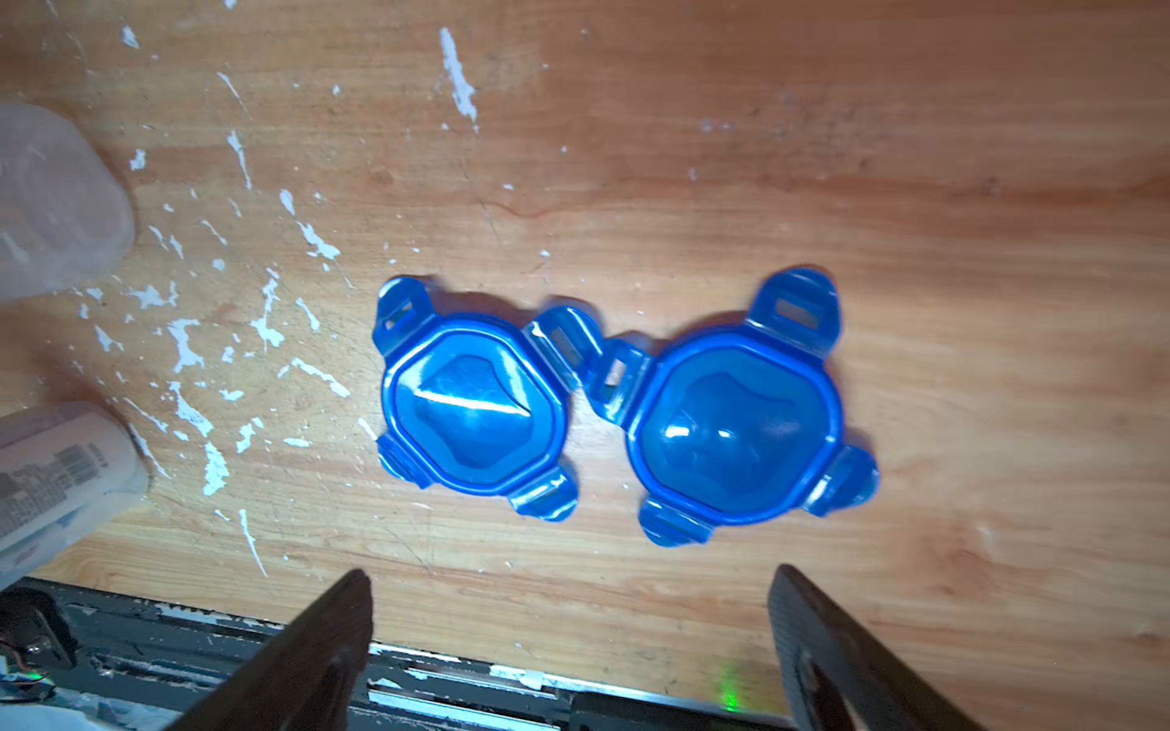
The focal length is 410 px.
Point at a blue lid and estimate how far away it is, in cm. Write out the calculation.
Position in the image: (729, 417)
Opposite edges: (707, 330), (767, 519)
Span in pixels = √((767 - 707)² + (519 - 330)²) = 198 px
Real span ≈ 8.4 cm
Depth = focal length × real span / span in pixels = 410 × 8.4 / 198 = 17.4 cm
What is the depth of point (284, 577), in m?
0.260
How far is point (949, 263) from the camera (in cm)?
14.3
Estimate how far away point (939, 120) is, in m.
0.131
